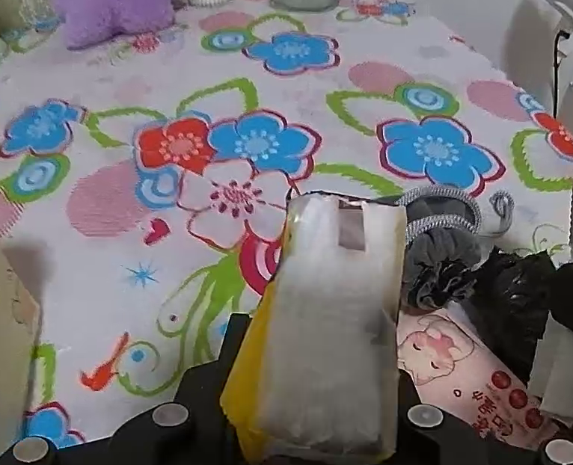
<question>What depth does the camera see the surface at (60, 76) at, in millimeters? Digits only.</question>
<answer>370</answer>
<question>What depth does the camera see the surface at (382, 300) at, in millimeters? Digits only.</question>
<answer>75</answer>
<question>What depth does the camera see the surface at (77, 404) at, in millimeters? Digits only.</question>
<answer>168</answer>
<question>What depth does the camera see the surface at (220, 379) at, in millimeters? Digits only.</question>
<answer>92</answer>
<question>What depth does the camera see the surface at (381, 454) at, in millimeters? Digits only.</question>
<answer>65</answer>
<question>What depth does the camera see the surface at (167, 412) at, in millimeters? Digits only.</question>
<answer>78</answer>
